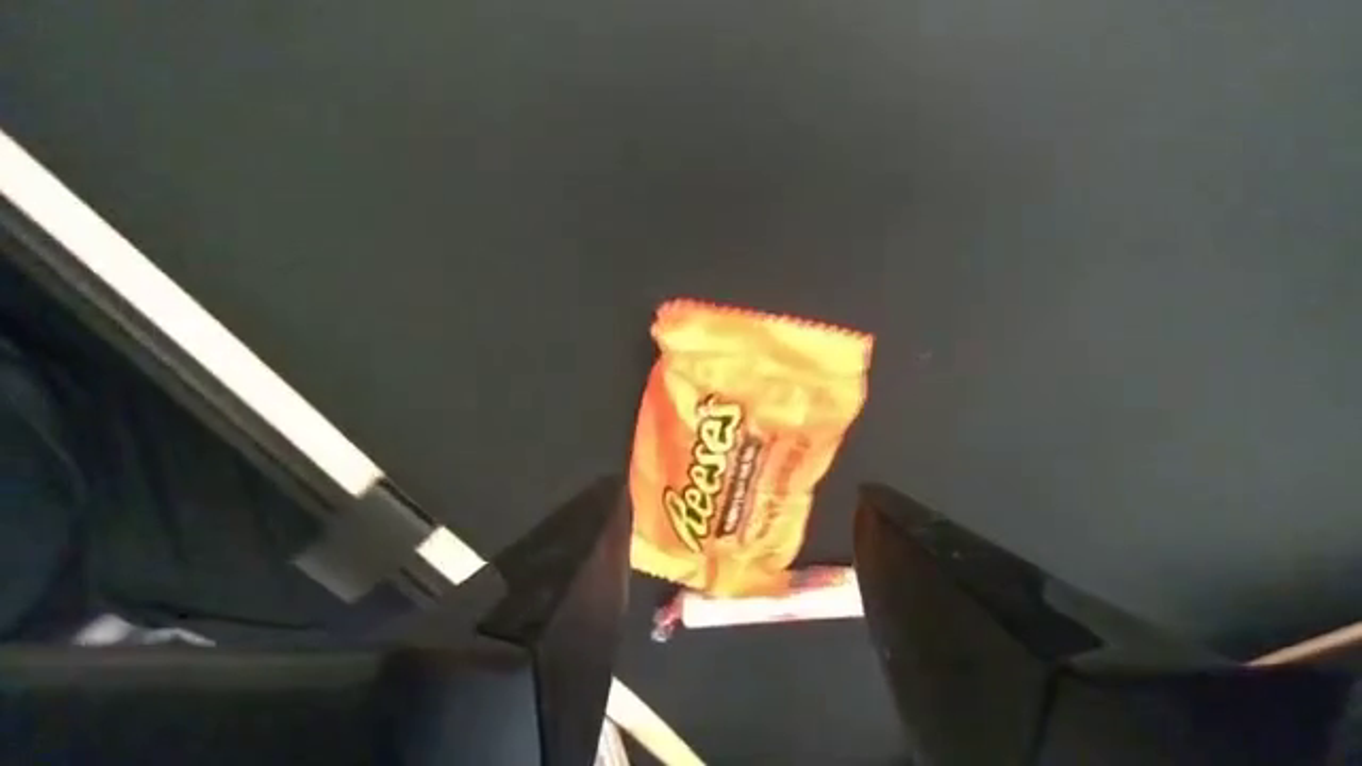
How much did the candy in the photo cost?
The photo doesn't show a price, so I can't tell.
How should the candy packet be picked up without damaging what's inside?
Grip it gently by its sides and avoid squeezing hard, so the candy isn't crushed.
teleop here, will the orange packet @ x=745, y=473 fit between the pads at 2 centimetres open? (Y/N)
N
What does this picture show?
A dark gripper's two jaws are open near a candy packet on a dark surface, with a white and reddish item beside it and a pale strip running along the left.
I need the actual distance from the orange packet @ x=745, y=473 to the thin stick @ x=750, y=607, not the on-screen one. A rough figure will do. Don't use digits.
five centimetres
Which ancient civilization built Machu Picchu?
The Inca built Machu Picchu in the 15th century.
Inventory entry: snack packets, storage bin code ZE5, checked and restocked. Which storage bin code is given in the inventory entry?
Bin code ZE5.
